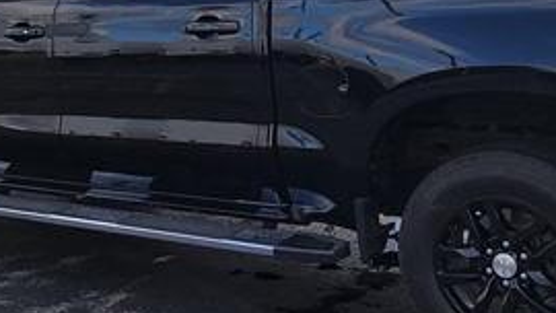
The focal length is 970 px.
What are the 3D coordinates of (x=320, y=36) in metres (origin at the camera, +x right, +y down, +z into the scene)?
(0.16, -0.47, 3.73)

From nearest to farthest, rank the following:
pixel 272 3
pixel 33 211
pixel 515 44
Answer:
pixel 515 44 → pixel 272 3 → pixel 33 211

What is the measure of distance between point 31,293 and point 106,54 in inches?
50.6

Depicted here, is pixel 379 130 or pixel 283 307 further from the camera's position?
pixel 283 307

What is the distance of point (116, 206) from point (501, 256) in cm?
197

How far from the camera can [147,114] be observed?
4.37 metres

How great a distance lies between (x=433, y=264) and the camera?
12.0 ft

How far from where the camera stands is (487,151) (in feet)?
11.6

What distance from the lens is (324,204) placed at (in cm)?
402

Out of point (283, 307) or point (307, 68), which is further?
point (283, 307)

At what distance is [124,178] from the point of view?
464cm

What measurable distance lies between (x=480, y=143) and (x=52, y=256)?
2.75 m

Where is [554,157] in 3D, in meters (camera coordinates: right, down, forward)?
(1.00, 0.00, 3.43)

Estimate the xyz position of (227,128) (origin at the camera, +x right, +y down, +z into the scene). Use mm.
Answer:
(-210, -118, 4109)

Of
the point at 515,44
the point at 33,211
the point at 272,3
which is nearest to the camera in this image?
the point at 515,44

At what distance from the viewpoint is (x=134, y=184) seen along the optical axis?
461cm

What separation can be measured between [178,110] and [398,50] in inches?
45.0

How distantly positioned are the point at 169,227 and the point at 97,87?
759mm

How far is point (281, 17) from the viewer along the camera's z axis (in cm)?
384

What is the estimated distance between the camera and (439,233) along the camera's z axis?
142 inches

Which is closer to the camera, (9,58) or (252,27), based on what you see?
(252,27)

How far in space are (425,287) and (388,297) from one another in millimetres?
872

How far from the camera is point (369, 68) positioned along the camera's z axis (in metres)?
3.62
